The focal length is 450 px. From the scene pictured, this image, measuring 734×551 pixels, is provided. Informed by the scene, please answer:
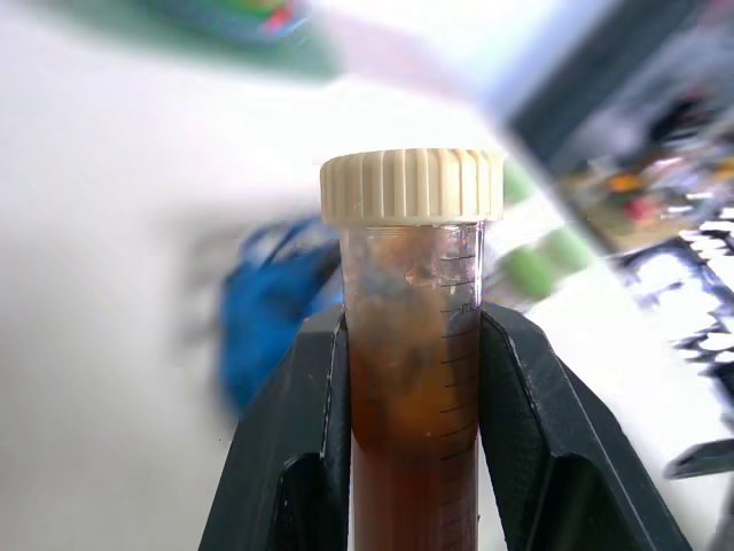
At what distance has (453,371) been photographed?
0.262 ft

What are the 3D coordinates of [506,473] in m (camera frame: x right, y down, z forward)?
(0.022, 0.031, 0.072)

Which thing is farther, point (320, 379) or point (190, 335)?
point (190, 335)

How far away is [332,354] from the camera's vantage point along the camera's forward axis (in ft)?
0.25

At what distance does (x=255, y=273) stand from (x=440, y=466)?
187 millimetres

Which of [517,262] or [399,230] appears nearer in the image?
[399,230]

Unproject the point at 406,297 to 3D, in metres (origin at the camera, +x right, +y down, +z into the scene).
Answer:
(0.007, 0.003, 0.077)

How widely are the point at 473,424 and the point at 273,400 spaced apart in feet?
0.13

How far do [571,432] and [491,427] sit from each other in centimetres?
2.2

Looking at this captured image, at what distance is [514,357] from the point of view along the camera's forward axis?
0.236 feet

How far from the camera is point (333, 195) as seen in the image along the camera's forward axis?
80 millimetres

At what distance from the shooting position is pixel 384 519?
0.09 meters

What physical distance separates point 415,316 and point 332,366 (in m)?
0.02

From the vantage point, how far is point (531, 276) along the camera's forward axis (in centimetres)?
26.0

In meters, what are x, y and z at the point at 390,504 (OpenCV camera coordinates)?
(0.004, 0.043, 0.085)

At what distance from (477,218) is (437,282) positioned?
1.3cm

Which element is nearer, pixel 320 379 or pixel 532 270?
pixel 320 379

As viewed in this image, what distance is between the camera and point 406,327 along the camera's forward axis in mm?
77

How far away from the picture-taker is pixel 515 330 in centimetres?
7.9

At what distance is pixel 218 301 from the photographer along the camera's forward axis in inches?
10.37

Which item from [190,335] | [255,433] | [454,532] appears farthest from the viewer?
[190,335]

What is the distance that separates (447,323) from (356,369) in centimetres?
1.9

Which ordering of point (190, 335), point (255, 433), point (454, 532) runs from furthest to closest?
point (190, 335)
point (454, 532)
point (255, 433)
